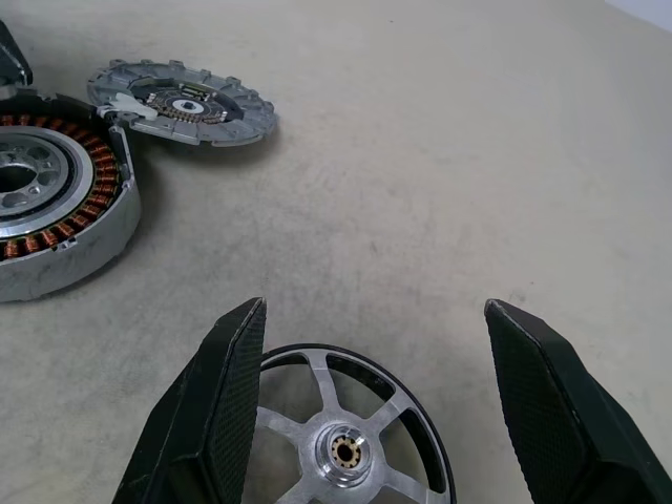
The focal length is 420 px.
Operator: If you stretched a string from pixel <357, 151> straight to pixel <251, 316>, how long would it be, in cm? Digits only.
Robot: 15.5
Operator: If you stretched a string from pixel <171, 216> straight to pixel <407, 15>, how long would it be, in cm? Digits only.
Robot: 33.3
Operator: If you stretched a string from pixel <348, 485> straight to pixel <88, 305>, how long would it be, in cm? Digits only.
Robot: 10.0
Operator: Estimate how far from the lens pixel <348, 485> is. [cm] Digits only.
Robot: 10.8
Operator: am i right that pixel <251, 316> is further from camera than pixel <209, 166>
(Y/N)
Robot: N
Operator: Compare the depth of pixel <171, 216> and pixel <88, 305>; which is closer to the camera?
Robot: pixel <88, 305>
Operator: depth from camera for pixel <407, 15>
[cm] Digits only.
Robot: 38.9
